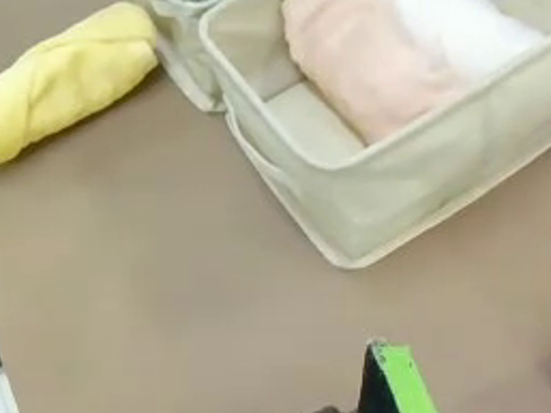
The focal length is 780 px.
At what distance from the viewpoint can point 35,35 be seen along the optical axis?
894mm

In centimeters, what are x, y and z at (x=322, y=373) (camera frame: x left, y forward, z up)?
(-3.8, 59.4, -12.8)

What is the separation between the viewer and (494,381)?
56.5cm

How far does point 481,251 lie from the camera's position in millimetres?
629

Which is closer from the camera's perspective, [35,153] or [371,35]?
[371,35]

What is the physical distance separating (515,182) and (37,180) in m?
0.457

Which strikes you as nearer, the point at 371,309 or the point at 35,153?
the point at 371,309

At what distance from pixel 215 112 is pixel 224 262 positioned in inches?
6.73

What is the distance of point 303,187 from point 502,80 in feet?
0.550

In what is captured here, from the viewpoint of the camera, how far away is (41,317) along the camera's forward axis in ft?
2.182

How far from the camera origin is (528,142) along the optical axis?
2.097ft

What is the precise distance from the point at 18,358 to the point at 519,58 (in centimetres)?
47.6

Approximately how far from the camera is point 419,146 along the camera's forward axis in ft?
1.818

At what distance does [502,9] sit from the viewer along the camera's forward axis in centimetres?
69.8

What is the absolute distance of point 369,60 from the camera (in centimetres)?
65.3

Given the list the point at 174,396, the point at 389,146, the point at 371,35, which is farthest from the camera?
the point at 371,35

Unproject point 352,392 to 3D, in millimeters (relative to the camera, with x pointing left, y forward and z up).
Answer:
(-60, 581, -141)

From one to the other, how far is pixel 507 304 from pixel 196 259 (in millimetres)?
264

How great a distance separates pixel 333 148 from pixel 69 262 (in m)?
0.261

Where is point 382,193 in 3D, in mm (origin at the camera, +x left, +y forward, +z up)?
(-79, 573, 9)

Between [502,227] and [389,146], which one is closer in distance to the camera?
[389,146]

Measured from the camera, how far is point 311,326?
0.619 m

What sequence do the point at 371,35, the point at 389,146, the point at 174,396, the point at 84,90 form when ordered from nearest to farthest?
the point at 389,146
the point at 174,396
the point at 371,35
the point at 84,90
